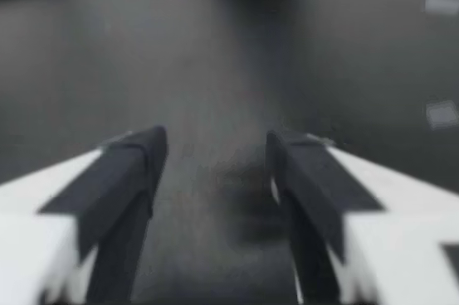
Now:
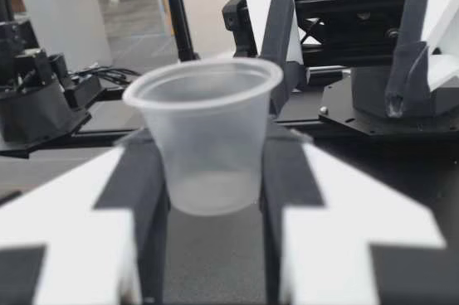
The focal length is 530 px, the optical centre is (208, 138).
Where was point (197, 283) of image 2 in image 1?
[63, 111]
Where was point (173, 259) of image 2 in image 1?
[35, 94]
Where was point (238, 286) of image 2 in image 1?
[103, 105]
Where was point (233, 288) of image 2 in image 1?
[99, 108]
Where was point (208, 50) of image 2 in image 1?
out of view
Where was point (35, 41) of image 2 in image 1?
out of view
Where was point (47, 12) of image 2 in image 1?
out of view
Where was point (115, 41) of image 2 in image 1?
out of view
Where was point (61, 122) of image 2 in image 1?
out of view
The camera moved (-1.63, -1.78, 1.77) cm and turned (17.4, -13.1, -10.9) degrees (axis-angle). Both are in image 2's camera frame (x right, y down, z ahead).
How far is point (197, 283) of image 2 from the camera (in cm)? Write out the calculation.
In image 1: (63, 111)
Lens distortion: small
Without the rotation = (63, 111) rotated by (-17.4, 13.1, 10.9) degrees = (178, 257)
Disparity in y = 257 - 283 = -26 px
Pixels from centre = 257 - 138 = 119 px
Depth = (focal length * move down - pixels from centre * move ahead) / disparity = (530 * (-1.78) - 119 * 1.77) / (-26) = (-943.4 - 210.63) / (-26) = -1154.03 / (-26) = 44.4 cm
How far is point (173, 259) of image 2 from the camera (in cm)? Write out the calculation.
In image 1: (35, 94)
Lens distortion: small
Without the rotation = (35, 94) rotated by (-17.4, 13.1, 10.9) degrees = (156, 235)
Disparity in y = 235 - 259 = -24 px
Pixels from centre = 235 - 138 = 97 px
Depth = (focal length * move down - pixels from centre * move ahead) / disparity = (530 * (-1.78) - 97 * 1.77) / (-24) = (-943.4 - 171.69) / (-24) = -1115.09 / (-24) = 46.5 cm
